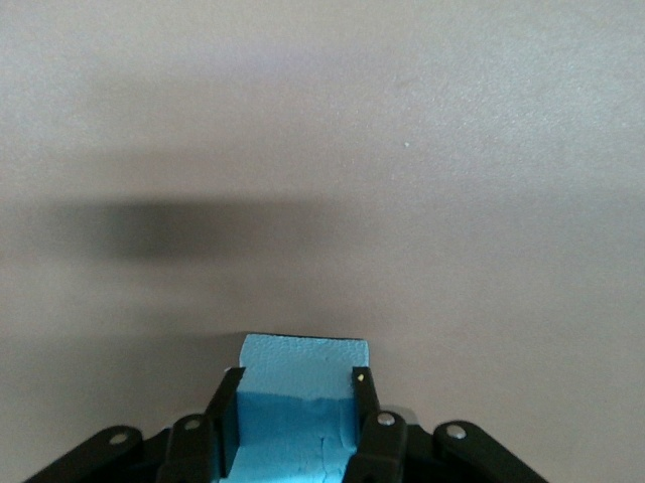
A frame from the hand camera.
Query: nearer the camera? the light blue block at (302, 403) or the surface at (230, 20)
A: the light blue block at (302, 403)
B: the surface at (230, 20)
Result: A
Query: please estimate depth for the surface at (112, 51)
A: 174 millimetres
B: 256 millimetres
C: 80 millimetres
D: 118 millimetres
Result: A
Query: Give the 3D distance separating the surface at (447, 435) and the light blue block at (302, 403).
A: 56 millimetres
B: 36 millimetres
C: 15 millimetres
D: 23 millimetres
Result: A
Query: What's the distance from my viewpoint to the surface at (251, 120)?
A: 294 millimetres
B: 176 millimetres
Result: B
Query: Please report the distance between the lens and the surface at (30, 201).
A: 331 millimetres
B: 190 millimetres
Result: B
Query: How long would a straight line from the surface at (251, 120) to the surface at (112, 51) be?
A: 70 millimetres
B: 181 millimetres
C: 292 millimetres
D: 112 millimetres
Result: A
